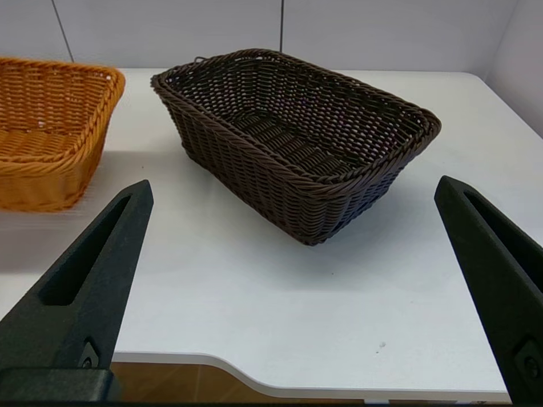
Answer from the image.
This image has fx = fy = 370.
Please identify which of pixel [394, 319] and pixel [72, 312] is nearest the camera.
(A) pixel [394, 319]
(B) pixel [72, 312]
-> (B) pixel [72, 312]
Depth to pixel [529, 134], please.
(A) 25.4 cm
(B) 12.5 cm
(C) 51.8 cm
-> (C) 51.8 cm
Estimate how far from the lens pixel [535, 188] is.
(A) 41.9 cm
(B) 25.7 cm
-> (A) 41.9 cm
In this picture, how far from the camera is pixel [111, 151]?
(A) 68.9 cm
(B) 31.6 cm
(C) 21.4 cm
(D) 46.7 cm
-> (D) 46.7 cm
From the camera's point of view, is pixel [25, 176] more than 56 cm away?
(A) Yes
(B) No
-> (B) No
